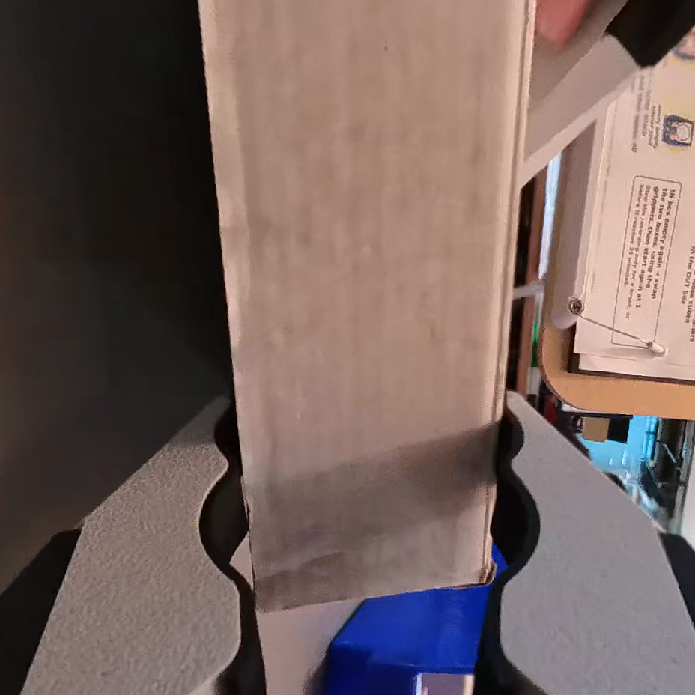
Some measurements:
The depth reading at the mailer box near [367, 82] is 10.4 cm.
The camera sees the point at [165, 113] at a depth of 16.4 cm.
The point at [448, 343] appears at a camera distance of 11.4 cm.
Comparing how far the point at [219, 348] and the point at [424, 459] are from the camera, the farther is the point at [219, 348].
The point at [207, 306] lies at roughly 18.2 cm from the camera.
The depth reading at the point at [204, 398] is 18.1 cm.
